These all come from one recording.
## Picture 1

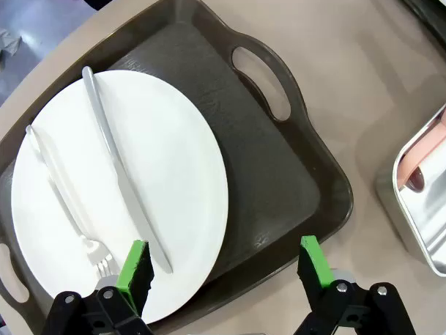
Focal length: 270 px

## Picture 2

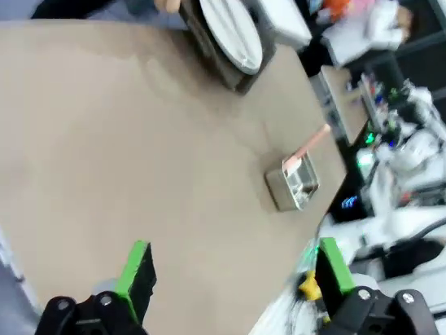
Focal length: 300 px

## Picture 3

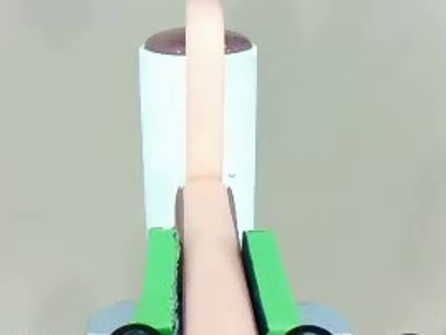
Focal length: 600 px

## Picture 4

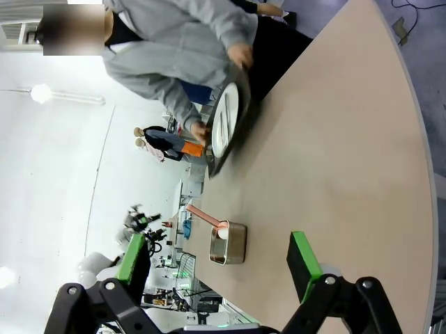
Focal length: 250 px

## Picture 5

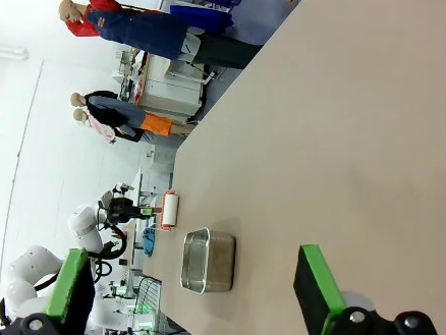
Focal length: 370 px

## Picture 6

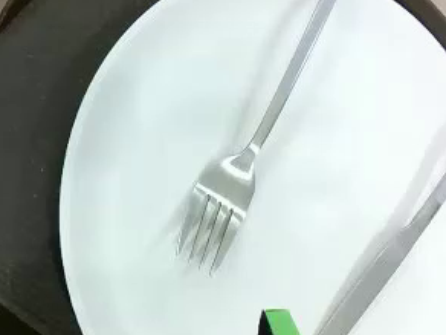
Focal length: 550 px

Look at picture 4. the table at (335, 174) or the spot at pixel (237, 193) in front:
The table at (335, 174)
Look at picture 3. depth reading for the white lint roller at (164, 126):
19.7 centimetres
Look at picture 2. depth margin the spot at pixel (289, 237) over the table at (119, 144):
27.7 centimetres
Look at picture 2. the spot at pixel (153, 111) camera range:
46.7 centimetres
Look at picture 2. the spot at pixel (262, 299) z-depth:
54.2 centimetres
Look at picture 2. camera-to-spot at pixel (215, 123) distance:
58.8 centimetres
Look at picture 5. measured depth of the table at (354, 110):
41.3 centimetres
